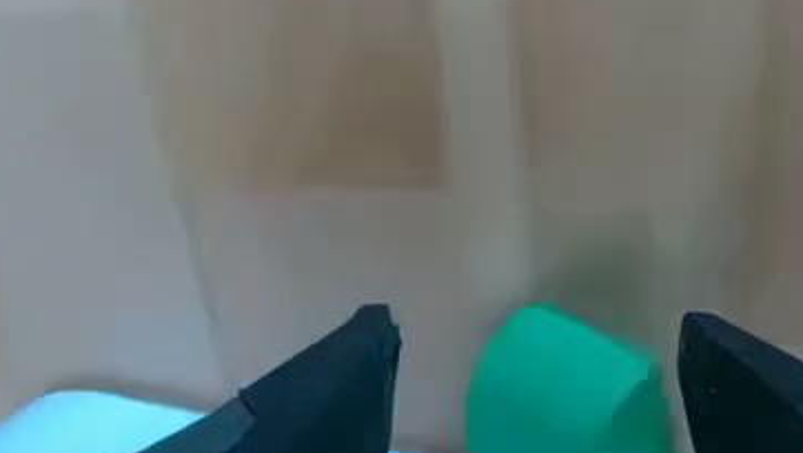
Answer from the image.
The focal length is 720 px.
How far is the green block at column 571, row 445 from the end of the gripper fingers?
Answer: 15 mm
